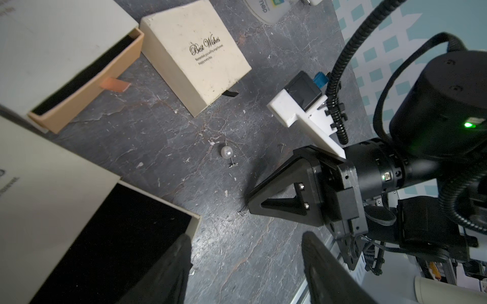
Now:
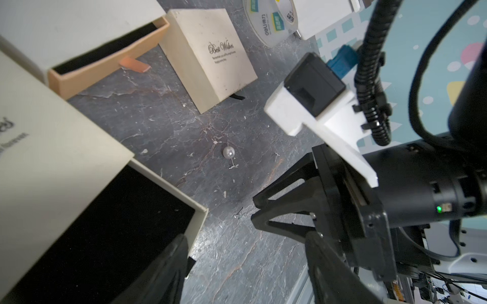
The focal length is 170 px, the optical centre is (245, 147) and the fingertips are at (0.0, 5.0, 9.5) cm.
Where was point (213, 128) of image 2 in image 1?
[209, 129]
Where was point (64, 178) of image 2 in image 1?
[56, 210]
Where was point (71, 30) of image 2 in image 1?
[42, 69]
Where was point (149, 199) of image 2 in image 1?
[143, 213]
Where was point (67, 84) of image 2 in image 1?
[51, 121]
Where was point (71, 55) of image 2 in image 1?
[46, 94]
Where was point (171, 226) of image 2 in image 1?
[168, 234]
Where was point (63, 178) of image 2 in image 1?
[55, 210]
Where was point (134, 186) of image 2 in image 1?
[127, 203]
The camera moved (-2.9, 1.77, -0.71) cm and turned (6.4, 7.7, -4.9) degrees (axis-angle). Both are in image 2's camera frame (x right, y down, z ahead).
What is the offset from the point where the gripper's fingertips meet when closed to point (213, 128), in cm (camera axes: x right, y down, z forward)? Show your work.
Same point in image 1: (209, 129)
Lens distortion: small
Without the rotation = (209, 129) rotated by (-6.4, -7.7, 4.9) degrees = (186, 144)
Disparity in x = 186 - 213 = -27 px
Pixels from centre = 186 - 245 = -59 px
Depth = (focal length · move right - pixels from centre · move ahead) / disparity = (170 · (-2.9) - (-59) · (-0.71)) / (-27) = (-493 - 41.89) / (-27) = -534.89 / (-27) = 19.8 cm
Right of the camera = (x - centre x) · depth / focal length = (213 - 245) · 19.8 / 170 = -3.7 cm
Down from the camera = (y - centre y) · depth / focal length = (128 - 147) · 19.8 / 170 = -2.2 cm
From the fingertips = (right, down, depth) - fingertips = (-3.7, -2.2, 19.8) - (0.0, 5.0, 9.5) = (-3.7, -7.2, 10.3) cm
Between the fingers? no
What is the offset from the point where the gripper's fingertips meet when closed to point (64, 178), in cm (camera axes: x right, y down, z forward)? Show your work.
Same point in image 1: (56, 210)
Lens distortion: small
Without the rotation = (56, 210) rotated by (-6.4, -7.7, 4.9) degrees = (-24, 226)
Disparity in x = -24 - 64 = -88 px
Pixels from centre = -24 - 245 = -269 px
Depth = (focal length · move right - pixels from centre · move ahead) / disparity = (170 · (-2.9) - (-269) · (-0.71)) / (-88) = (-493 - 190.99) / (-88) = -683.99 / (-88) = 7.8 cm
Right of the camera = (x - centre x) · depth / focal length = (64 - 245) · 7.8 / 170 = -8.3 cm
Down from the camera = (y - centre y) · depth / focal length = (178 - 147) · 7.8 / 170 = 1.4 cm
From the fingertips = (right, down, depth) - fingertips = (-8.3, 1.4, 7.8) - (0.0, 5.0, 9.5) = (-8.3, -3.6, -1.7) cm
Between the fingers? no
